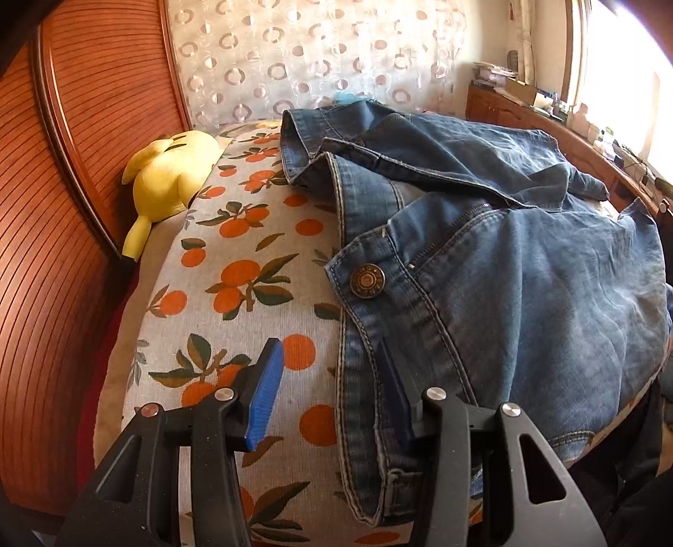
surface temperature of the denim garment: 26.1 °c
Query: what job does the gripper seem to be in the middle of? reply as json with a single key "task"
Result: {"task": "handling or folding a denim garment"}
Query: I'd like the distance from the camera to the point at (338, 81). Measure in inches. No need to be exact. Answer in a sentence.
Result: The camera is separated from the point at (338, 81) by 57 in.
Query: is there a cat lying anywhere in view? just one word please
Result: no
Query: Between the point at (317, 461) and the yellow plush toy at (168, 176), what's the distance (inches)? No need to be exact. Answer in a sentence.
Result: The vector from the point at (317, 461) to the yellow plush toy at (168, 176) has a length of 24 in.
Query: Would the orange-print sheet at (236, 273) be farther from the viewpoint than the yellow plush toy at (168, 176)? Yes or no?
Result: No.
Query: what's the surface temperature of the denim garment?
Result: 26.1 °c
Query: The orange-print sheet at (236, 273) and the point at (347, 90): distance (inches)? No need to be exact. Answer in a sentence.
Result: The segment joining the orange-print sheet at (236, 273) and the point at (347, 90) has a length of 77 in.
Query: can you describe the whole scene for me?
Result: a dark two-fingered gripper reaches over a fabric surface printed with oranges and leaves, where a blue denim garment with a metal button is spread out. a yellow plush toy sits by a curved reddish-brown wooden panel on the left. at the back there's a sheer curtain with a circle pattern, and a wooden cabinet with clutter on top stands by a bright window on the right.
